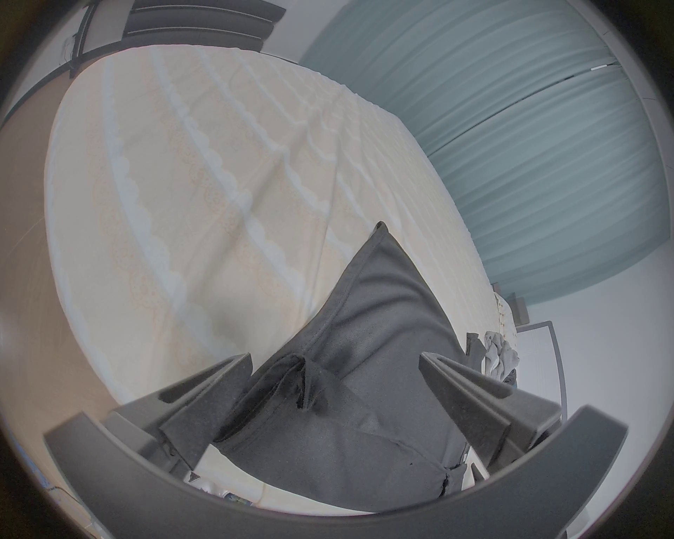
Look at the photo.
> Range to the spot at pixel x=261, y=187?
about 15.6 cm
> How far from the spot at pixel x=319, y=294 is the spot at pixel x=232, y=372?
about 10.1 cm
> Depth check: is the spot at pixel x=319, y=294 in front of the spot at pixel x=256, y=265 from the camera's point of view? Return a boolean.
false
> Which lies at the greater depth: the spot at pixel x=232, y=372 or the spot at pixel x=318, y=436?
the spot at pixel x=318, y=436
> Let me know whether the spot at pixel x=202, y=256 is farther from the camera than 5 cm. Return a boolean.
true
